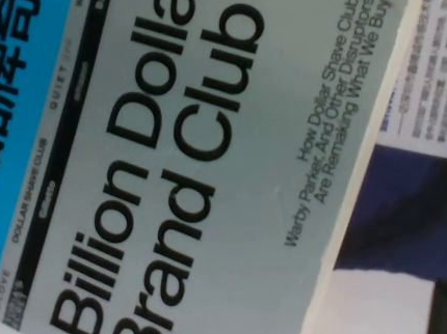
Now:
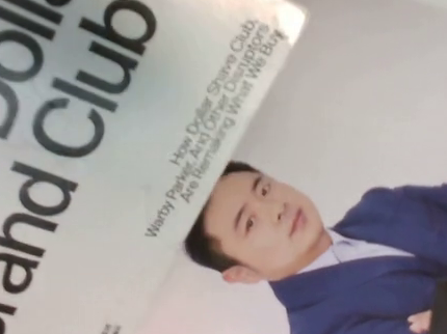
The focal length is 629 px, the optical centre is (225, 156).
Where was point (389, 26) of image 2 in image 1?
out of view
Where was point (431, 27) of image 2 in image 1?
out of view
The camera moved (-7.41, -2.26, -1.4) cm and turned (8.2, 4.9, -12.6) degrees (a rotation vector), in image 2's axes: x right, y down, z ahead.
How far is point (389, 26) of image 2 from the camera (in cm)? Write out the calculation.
In image 1: out of view, so can't triangulate
Estimated depth ≈ 28.1 cm
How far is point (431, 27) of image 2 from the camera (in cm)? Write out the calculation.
In image 1: out of view, so can't triangulate
Estimated depth ≈ 27.6 cm
